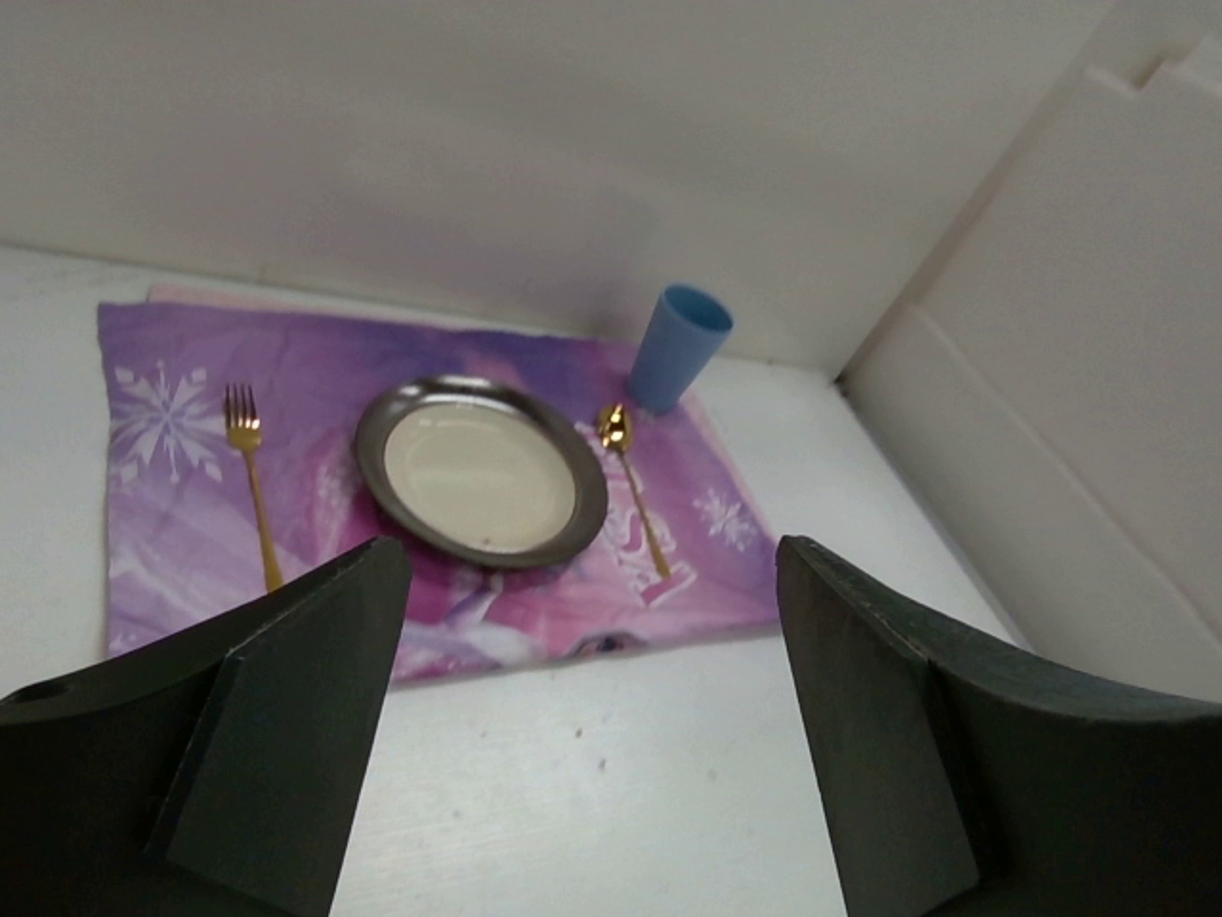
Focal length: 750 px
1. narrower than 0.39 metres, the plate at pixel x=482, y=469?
Yes
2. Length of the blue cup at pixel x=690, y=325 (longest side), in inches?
My estimate is 5.5 inches.
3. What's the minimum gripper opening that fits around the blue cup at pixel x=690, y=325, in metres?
Approximately 0.072 metres.
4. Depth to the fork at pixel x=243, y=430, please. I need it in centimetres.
58.4 centimetres.
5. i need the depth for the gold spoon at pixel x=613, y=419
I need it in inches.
I'd say 30.7 inches.
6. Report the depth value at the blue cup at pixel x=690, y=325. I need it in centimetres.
Around 75.7 centimetres.
